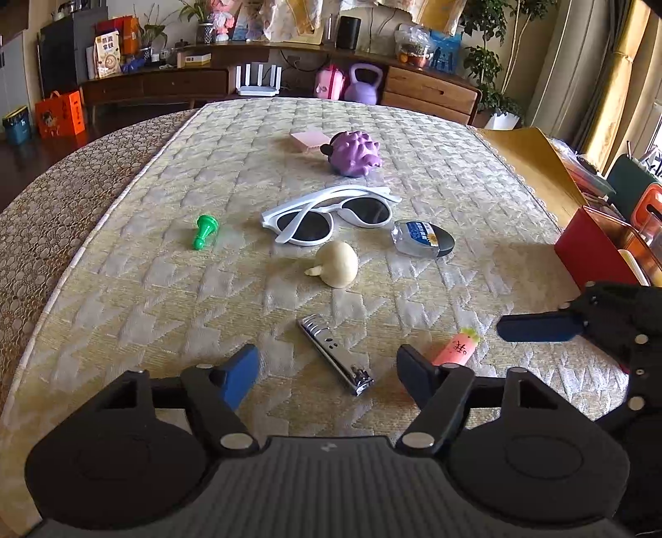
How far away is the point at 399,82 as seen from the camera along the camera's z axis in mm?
1347

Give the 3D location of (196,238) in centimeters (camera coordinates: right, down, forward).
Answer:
(-9.6, -2.7, 21.2)

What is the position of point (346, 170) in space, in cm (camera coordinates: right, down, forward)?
(1.9, -10.5, 29.8)

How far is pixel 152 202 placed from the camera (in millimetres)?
246

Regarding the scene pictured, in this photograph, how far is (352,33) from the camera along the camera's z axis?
53.55 inches

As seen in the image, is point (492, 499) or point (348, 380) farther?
point (348, 380)

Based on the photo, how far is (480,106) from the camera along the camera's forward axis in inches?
53.11

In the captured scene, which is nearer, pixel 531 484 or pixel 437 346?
pixel 531 484

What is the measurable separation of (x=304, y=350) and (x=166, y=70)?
1.904 meters

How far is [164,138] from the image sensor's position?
1.151ft

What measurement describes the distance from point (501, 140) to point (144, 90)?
1.910 meters

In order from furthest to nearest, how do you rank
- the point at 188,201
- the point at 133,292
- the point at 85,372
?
1. the point at 188,201
2. the point at 133,292
3. the point at 85,372

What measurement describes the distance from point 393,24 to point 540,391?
201.1cm

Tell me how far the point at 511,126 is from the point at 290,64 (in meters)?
1.384

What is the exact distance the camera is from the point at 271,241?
23.0 cm

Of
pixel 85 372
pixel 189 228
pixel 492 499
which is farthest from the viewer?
pixel 189 228

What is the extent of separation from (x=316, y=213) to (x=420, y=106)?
1531 mm

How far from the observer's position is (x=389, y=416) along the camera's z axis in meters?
0.151

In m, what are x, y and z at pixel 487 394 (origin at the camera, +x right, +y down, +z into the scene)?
(0.049, 0.037, 0.081)

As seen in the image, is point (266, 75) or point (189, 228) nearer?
point (189, 228)

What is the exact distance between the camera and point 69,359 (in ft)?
0.447

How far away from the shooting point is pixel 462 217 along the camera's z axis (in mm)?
296

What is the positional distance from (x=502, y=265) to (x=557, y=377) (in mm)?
118
